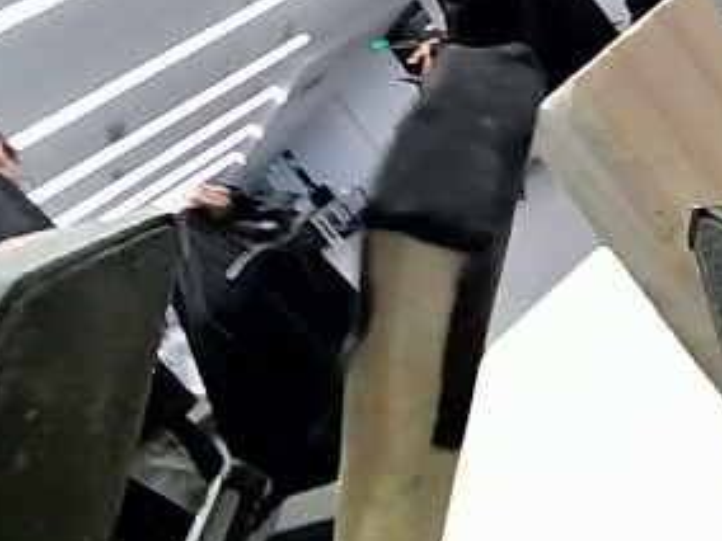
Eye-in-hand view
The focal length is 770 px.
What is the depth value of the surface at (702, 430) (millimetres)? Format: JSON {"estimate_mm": 451}
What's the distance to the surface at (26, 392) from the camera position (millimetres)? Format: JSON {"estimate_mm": 69}
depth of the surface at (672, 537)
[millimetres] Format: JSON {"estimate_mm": 398}
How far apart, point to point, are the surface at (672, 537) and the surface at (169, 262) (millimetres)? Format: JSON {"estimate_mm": 376}
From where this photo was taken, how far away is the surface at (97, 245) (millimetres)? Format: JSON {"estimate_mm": 81}
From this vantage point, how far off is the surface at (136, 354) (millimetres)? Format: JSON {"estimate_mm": 90}
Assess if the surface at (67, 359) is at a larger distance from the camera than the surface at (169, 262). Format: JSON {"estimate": false}
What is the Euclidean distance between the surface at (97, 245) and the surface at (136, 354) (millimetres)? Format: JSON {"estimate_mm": 15}
